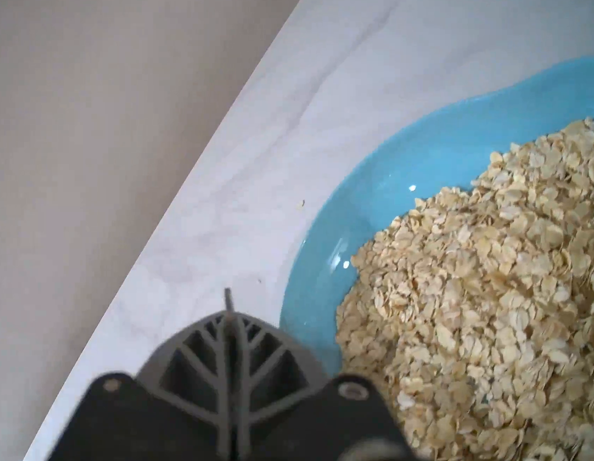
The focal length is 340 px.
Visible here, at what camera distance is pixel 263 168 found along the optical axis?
462 millimetres

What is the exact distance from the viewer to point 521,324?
0.14m

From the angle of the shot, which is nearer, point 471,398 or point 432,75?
point 471,398

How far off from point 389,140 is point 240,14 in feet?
2.46

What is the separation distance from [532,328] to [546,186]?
6.5 cm

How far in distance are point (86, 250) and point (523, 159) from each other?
979 mm

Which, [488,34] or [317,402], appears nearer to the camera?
[317,402]

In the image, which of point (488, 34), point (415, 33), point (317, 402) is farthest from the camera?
point (415, 33)

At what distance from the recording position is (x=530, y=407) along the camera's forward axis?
128mm

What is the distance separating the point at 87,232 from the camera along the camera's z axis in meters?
0.84

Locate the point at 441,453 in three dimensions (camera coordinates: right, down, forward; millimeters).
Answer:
(68, 101, 150)

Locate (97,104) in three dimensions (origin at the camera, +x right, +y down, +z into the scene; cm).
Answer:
(-46.7, -30.2, 72.6)

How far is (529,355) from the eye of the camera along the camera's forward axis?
0.14 meters

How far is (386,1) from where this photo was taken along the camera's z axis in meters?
0.40

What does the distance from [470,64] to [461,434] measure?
0.25 meters

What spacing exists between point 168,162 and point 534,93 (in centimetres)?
83.2

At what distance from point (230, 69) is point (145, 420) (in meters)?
0.89

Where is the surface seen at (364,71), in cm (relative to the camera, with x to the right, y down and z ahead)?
(7.7, -17.3, 37.5)

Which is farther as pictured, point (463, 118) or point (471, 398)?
point (463, 118)

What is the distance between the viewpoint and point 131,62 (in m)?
0.72

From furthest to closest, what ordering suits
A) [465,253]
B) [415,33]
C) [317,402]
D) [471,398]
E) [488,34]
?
[415,33], [488,34], [465,253], [471,398], [317,402]

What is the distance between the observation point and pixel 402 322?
0.661ft

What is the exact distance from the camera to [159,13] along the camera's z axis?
701 mm
